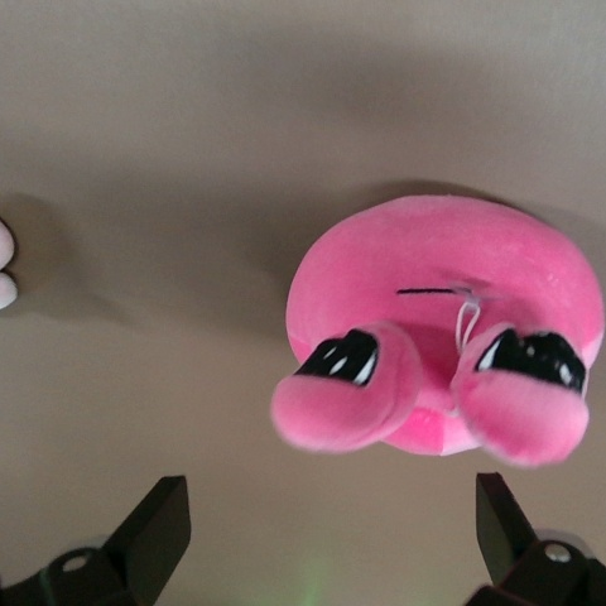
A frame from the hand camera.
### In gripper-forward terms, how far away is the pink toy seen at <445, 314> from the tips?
2.4in

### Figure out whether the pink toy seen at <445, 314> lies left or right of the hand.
Right

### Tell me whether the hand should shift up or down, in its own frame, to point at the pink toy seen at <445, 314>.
Up

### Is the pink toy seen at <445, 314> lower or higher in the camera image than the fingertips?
Higher

